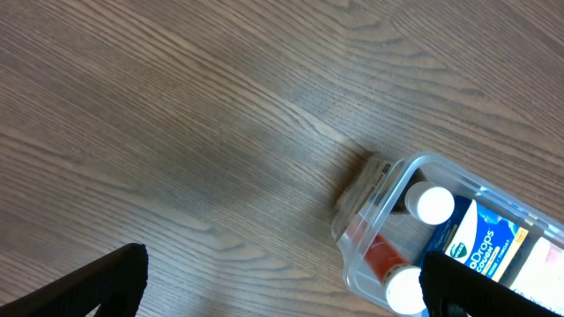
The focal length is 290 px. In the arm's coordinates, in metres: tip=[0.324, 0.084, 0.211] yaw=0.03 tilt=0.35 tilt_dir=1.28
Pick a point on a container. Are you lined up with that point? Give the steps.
Container: at (365, 219)
Going straight down, the gripper lands at: (260, 164)
Error right in the image ~ 0.086 m
Error up in the image ~ -0.036 m
Image right, in the arm's axes = (cos(yaw), sin(yaw)) = (cos(0.03), sin(0.03)) = (1.000, 0.030)
Image up, in the arm's axes = (-sin(yaw), cos(yaw)) = (-0.030, 1.000)
Move = error right * image right + error up * image up = 0.086 * (1.000, 0.030) + (-0.036) * (-0.030, 1.000) = (0.087, -0.033) m
Target = tip + move = (0.324, 0.084) + (0.087, -0.033) = (0.411, 0.051) m
Length of the move = sqrt(0.087**2 + (-0.033)**2) = 0.093 m
Lined up (within 0.02 m)? 0.093 >= 0.02, so no
